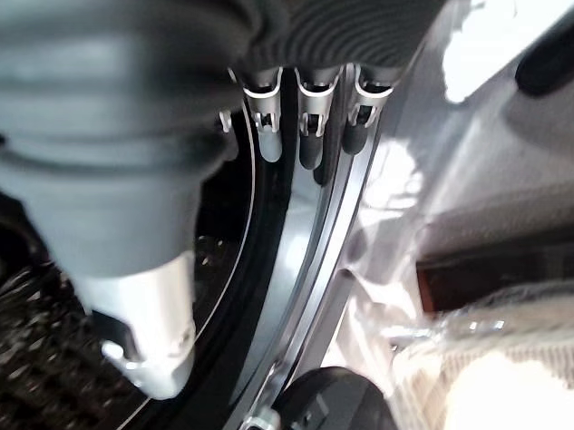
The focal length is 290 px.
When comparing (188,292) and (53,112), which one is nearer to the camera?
(53,112)

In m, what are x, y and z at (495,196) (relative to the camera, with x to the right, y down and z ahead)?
(0.379, -0.033, 0.545)

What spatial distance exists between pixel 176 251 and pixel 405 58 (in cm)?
7.9

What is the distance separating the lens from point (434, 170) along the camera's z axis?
0.557 meters

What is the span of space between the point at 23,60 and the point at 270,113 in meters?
0.108

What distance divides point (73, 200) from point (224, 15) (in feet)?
0.131

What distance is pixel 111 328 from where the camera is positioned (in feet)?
0.203

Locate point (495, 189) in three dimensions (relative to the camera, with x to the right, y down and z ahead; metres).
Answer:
(0.377, -0.046, 0.542)

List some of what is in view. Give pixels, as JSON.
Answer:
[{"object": "door seal", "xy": [296, 259]}]

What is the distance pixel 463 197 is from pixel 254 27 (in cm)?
60.5

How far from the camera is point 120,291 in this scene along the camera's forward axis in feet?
0.192

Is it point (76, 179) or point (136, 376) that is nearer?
point (76, 179)

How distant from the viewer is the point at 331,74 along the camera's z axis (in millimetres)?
114

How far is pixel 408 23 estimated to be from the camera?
68 mm

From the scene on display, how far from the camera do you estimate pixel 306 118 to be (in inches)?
5.57

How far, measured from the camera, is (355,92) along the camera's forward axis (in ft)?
0.416

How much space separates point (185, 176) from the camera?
54 mm

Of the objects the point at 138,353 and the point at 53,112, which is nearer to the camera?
the point at 53,112
